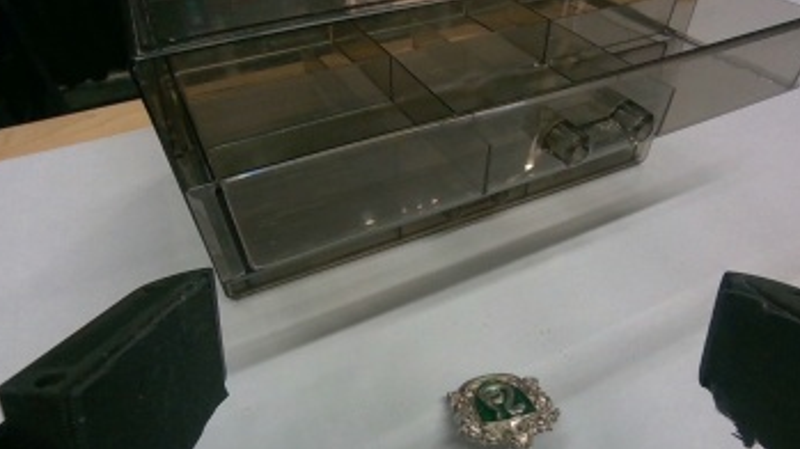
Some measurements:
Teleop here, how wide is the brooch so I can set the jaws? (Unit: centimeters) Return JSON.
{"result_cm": 3.6}
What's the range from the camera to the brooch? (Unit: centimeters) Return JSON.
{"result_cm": 16.9}
